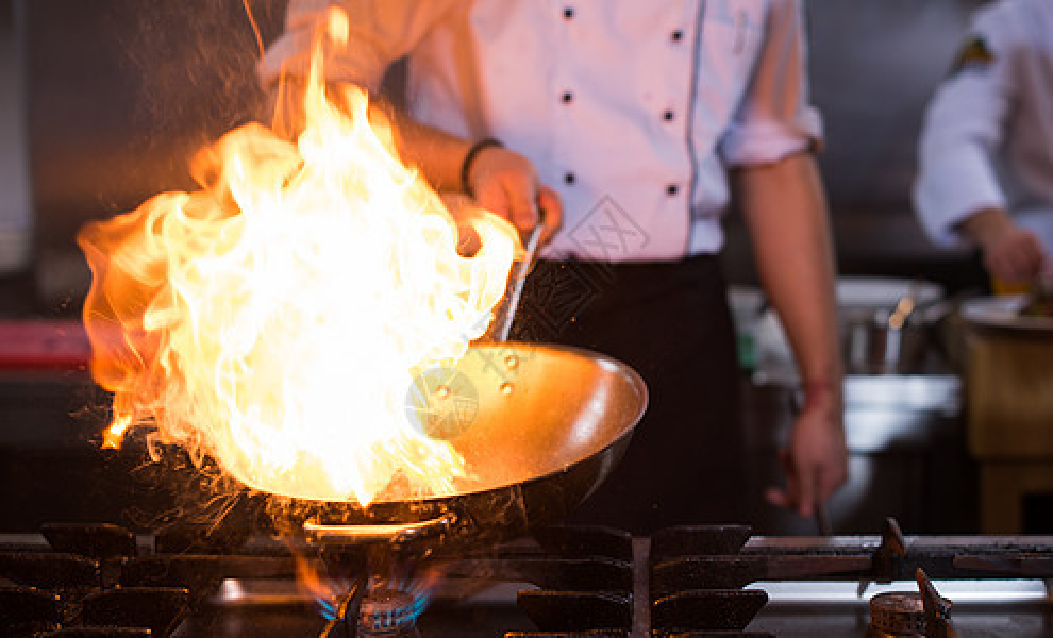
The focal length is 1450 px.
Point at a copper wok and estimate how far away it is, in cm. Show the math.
Pixel: (503, 449)
Edge pixels: (294, 534), (639, 377)
Span in pixels = √((639 - 294)² + (534 - 377)²) = 379 px
Real span ≈ 33.0 cm
Depth = focal length × real span / span in pixels = 1450 × 33.0 / 379 = 126.3 cm
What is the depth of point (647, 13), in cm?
153.2
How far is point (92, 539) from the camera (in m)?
1.206
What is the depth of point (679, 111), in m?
1.548
